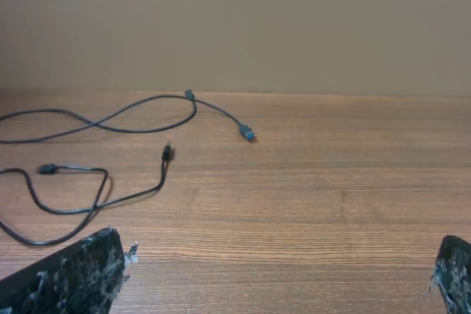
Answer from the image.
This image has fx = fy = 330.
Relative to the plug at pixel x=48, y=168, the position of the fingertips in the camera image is lower.
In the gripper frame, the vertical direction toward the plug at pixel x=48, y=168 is down.
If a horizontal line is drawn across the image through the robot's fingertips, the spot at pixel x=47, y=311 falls below it.
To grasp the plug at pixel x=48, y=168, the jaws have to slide left.
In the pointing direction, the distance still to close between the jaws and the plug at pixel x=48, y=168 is 0.267 metres.
